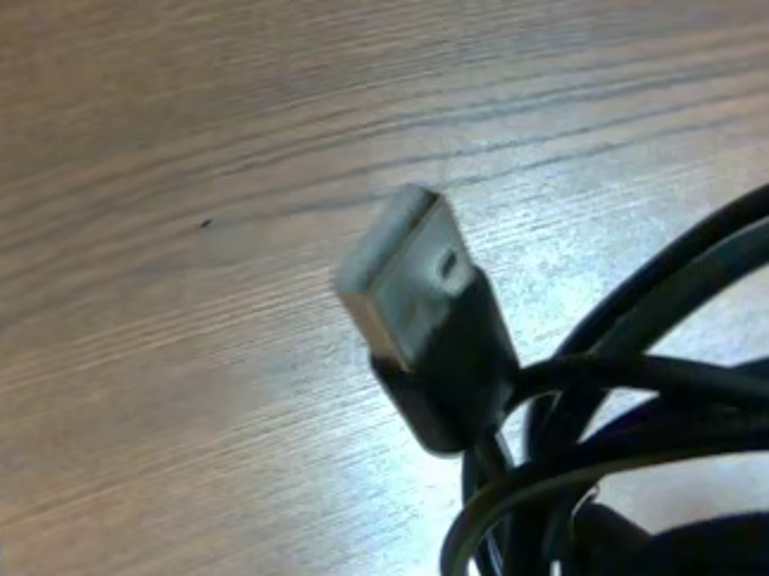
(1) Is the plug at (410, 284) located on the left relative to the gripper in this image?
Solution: No.
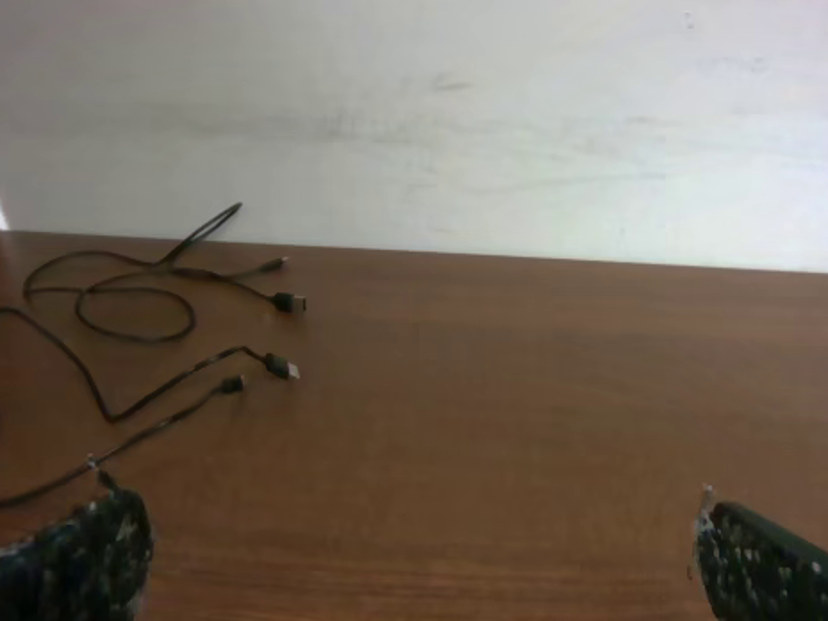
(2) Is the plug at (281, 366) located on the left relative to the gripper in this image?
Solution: Yes.
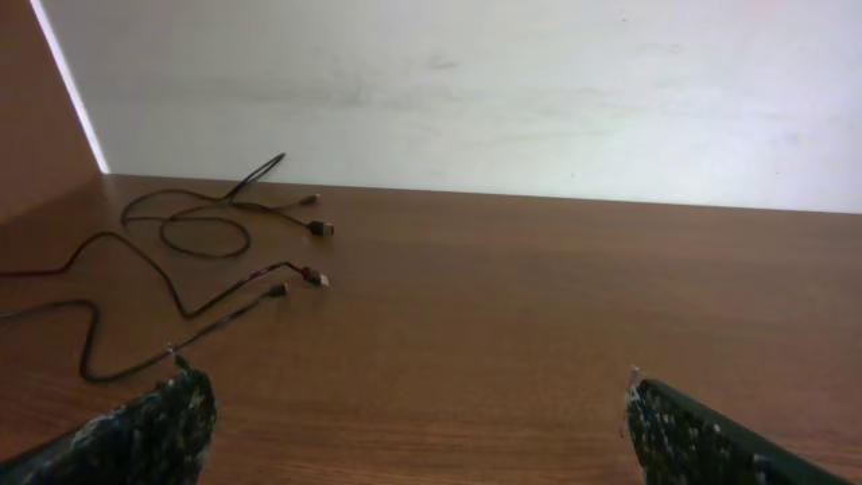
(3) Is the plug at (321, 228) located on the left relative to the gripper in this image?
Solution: Yes.
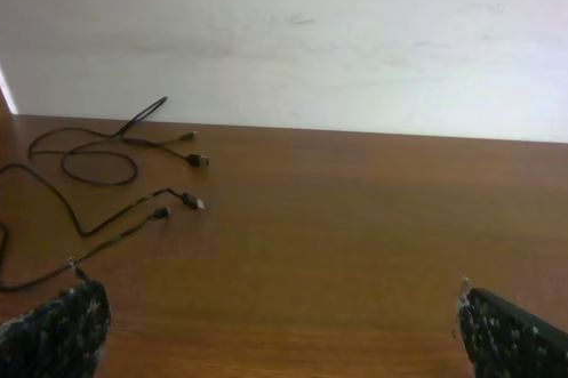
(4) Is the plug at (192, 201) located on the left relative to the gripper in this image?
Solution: Yes.
